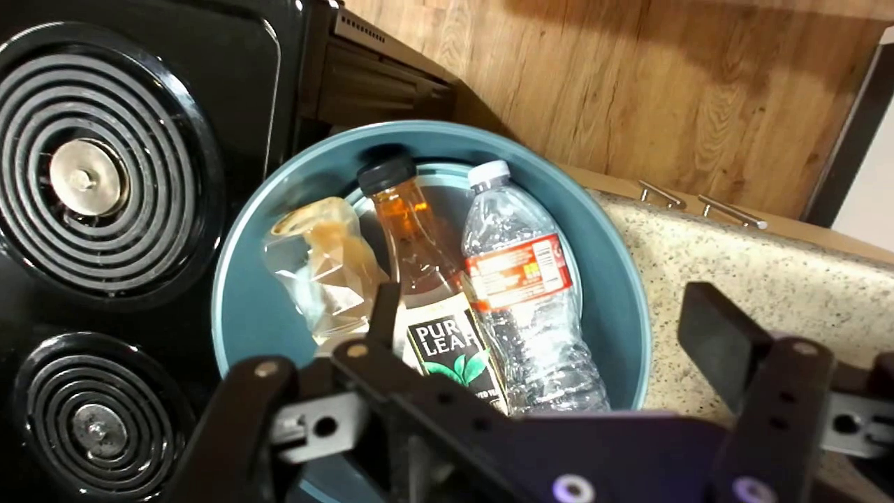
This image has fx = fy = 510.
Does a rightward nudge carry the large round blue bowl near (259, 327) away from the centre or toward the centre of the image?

toward the centre

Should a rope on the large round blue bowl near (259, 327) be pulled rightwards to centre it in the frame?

yes

